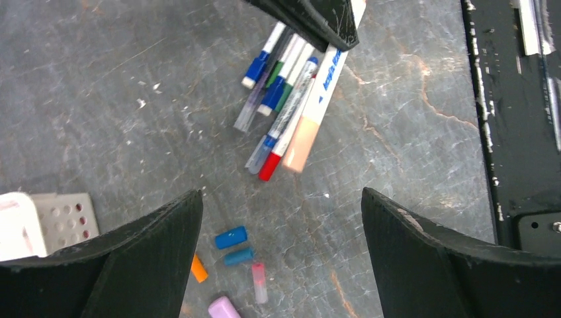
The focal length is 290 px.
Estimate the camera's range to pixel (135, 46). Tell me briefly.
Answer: That's 0.319m.
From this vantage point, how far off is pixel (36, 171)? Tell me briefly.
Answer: That's 0.329m.
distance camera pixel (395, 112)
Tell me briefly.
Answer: 0.293m from the camera.
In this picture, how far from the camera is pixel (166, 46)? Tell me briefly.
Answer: About 0.315m from the camera.
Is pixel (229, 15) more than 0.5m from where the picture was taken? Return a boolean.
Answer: False
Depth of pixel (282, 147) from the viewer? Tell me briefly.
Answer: 0.294m from the camera.
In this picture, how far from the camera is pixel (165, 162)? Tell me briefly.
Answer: 0.315m or so.
